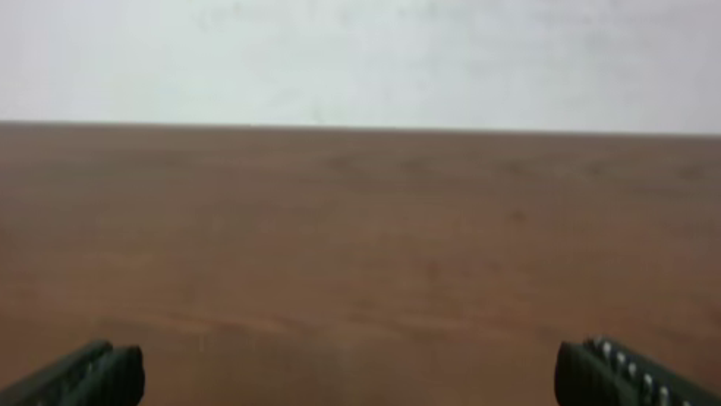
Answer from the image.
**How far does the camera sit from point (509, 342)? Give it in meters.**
About 0.319 meters from the camera.

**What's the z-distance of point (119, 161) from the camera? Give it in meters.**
About 0.531 meters from the camera.

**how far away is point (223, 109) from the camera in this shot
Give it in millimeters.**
603 millimeters.

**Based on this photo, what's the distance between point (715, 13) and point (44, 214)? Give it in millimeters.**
About 745 millimeters apart.

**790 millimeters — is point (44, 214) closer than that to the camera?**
yes

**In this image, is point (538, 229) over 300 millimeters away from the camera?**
yes

